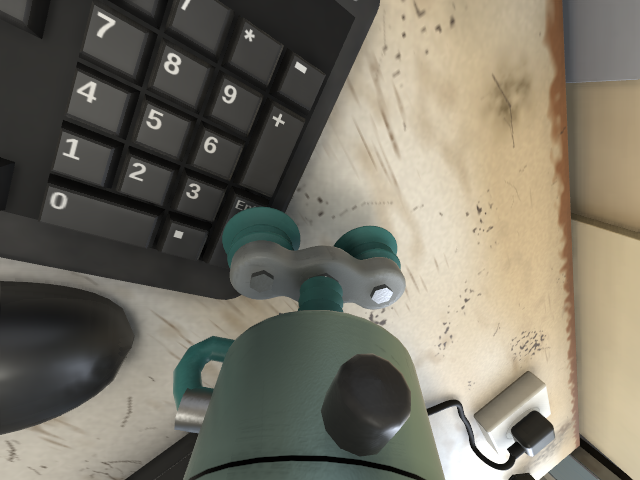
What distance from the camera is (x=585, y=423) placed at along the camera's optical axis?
48.1 cm

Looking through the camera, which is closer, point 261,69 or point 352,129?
point 261,69

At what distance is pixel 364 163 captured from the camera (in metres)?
0.159

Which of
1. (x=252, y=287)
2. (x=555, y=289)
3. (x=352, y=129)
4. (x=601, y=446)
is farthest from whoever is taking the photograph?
(x=601, y=446)

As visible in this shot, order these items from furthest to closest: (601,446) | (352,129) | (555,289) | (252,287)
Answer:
1. (601,446)
2. (555,289)
3. (352,129)
4. (252,287)

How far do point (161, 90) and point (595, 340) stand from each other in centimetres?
45.4

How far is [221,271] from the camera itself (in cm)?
13.9

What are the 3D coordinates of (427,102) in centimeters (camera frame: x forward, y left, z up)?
(15.8, -5.8, 7.4)

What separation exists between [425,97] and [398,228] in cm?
7.5

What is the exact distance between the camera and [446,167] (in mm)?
180

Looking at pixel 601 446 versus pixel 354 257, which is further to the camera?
pixel 601 446

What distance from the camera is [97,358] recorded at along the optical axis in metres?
0.124

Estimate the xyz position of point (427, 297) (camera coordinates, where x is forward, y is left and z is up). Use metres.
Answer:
(0.223, -0.081, -0.044)

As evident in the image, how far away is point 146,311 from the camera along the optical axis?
0.148 meters

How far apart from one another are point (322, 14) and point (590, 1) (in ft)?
0.511

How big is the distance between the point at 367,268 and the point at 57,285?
134 millimetres

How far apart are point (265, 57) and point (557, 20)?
0.176 metres

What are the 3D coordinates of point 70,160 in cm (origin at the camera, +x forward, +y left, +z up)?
(9.6, 8.2, 2.6)

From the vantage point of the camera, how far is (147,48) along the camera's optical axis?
94mm

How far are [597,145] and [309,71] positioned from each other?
0.216 meters

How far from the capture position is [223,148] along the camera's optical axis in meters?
0.111

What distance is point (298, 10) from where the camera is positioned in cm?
10.8

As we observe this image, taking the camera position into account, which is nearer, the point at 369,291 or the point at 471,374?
the point at 369,291
